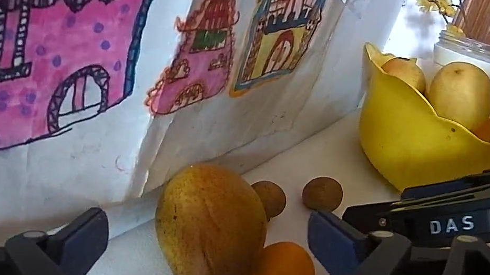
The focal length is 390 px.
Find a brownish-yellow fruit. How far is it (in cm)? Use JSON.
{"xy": [211, 219], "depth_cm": 16.6}
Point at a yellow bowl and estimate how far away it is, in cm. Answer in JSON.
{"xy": [416, 148], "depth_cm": 29.2}
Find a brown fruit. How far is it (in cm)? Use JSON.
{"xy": [323, 192], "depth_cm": 26.5}
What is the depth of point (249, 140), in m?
0.259
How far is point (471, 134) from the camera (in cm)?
24.6
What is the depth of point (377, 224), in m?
0.186
